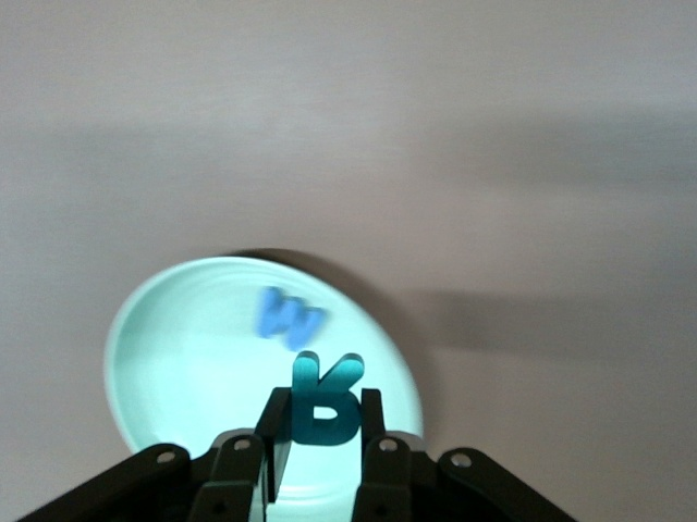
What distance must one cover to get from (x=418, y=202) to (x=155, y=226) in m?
0.162

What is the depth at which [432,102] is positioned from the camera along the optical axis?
20.9 cm

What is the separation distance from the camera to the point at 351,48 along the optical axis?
209 mm

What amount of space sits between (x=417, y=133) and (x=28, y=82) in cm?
23.1

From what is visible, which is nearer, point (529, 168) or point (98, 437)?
point (529, 168)

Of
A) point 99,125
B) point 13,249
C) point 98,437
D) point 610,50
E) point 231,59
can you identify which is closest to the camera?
point 610,50

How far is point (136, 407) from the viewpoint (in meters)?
0.281

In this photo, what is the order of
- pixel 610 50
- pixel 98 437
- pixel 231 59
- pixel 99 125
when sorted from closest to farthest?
pixel 610 50 → pixel 231 59 → pixel 99 125 → pixel 98 437

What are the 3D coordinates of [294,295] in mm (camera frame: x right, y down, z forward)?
(-34, 17, 249)

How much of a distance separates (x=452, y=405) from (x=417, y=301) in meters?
0.070

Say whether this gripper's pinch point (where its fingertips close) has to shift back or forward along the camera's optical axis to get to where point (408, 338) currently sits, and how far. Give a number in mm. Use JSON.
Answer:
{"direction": "forward", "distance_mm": 83}

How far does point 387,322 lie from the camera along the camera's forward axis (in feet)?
0.812

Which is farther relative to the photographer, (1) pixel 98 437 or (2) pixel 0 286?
(1) pixel 98 437

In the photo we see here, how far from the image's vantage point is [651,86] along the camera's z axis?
0.620 feet

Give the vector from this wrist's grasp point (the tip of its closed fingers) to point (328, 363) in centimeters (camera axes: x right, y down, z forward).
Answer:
(-0.4, -0.2, 9.3)

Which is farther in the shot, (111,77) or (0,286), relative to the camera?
(0,286)

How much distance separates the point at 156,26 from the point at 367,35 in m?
0.115

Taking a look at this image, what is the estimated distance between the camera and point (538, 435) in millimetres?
250

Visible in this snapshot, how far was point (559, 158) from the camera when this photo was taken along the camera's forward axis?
0.672 ft

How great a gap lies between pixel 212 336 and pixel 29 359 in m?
0.161

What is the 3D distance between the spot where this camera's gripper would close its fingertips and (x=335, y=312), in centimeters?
8.9

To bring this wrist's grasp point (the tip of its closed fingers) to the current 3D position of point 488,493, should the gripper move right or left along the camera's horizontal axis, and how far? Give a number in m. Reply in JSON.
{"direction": "right", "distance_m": 0.042}

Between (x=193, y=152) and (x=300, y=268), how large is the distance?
0.090 m

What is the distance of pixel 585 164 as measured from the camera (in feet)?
0.667

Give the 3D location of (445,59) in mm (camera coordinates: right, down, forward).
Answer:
(45, -99, 202)

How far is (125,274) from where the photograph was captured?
0.275 metres

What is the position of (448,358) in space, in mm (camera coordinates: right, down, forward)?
(56, 54, 247)
